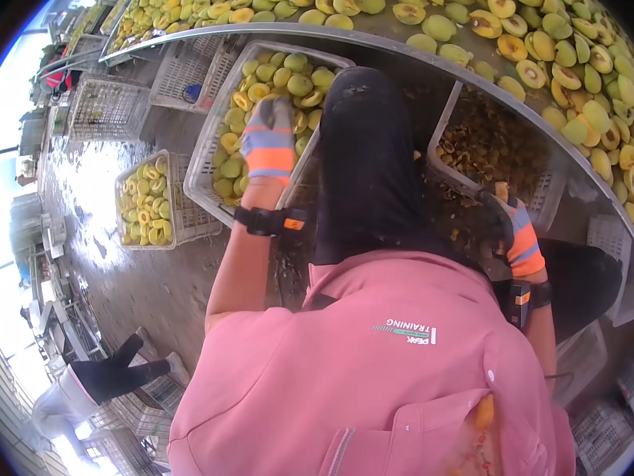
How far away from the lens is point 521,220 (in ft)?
0.881

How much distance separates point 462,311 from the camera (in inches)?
7.85

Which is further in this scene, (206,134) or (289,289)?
(289,289)

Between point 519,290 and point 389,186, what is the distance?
244mm

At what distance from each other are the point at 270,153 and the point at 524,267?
0.407 metres

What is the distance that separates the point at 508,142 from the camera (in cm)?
49.0

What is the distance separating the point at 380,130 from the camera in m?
0.305

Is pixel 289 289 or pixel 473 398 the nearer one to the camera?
pixel 473 398

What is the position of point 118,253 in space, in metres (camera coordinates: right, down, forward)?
(-1.650, 0.102, 1.528)

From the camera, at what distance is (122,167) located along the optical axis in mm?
1352

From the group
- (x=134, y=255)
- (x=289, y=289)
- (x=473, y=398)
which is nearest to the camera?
(x=473, y=398)

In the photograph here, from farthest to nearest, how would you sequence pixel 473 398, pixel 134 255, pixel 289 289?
pixel 134 255, pixel 289 289, pixel 473 398

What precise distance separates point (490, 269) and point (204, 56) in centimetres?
155.4

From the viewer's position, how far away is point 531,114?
0.752 ft

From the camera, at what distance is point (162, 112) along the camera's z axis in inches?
39.98

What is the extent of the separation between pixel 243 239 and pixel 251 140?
0.137m

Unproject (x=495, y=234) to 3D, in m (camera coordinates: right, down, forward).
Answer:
(0.285, -0.010, 0.315)

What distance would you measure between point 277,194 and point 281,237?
63.1cm

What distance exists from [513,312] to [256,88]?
722 mm

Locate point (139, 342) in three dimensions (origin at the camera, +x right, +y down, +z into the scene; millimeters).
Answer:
(-1486, 833, 1478)

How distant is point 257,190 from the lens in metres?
0.318

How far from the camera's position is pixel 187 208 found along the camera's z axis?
838 mm
